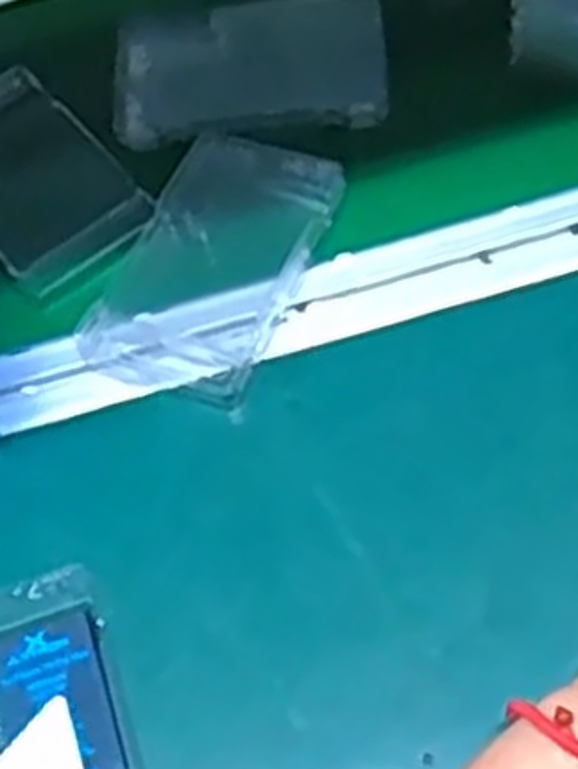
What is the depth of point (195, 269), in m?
0.554
